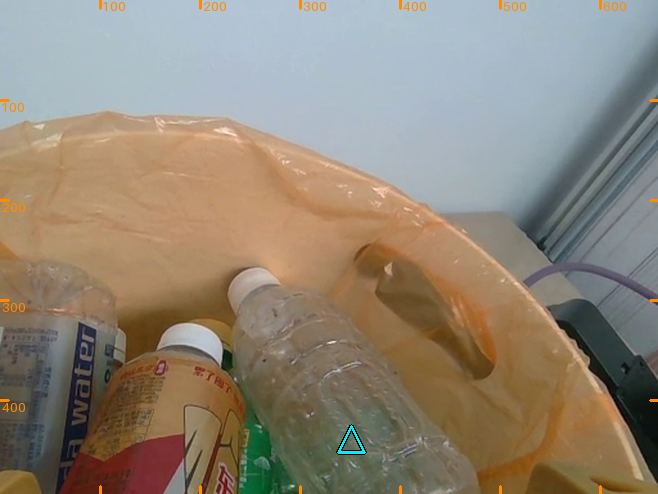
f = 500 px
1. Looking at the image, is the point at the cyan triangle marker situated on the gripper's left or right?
right
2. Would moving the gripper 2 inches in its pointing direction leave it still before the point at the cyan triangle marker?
yes
